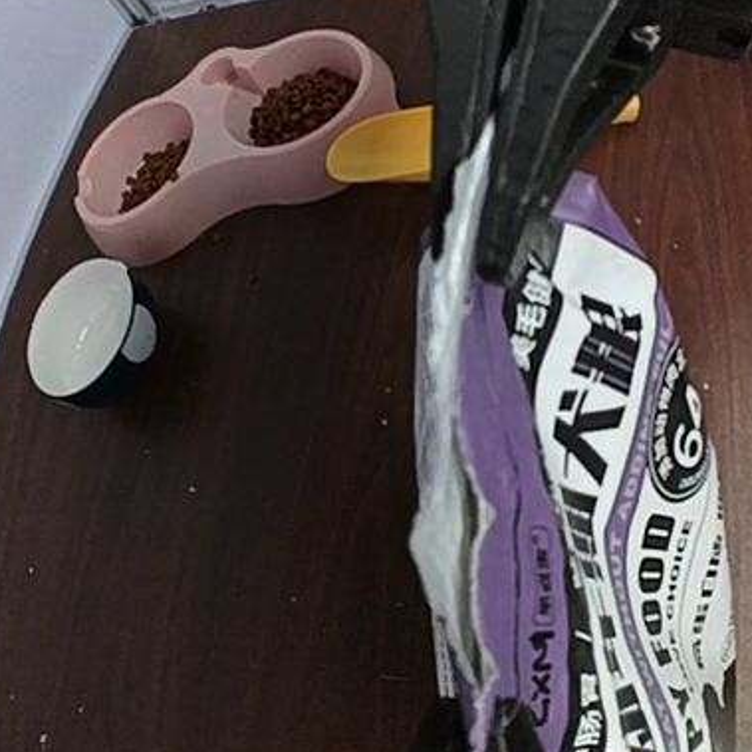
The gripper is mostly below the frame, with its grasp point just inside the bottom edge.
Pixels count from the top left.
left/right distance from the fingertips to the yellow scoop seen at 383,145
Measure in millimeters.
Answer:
left by 66 mm
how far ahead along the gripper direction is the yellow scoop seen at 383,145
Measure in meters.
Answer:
about 0.412 m
